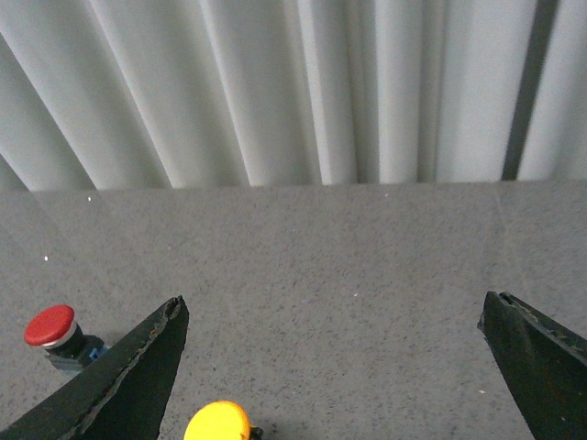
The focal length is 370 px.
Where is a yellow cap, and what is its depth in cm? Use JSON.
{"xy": [221, 421], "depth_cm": 21.5}
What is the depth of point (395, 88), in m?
0.443
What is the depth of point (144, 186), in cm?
67.3
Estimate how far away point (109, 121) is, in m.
0.592
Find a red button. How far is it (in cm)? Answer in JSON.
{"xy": [51, 323], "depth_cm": 30.4}
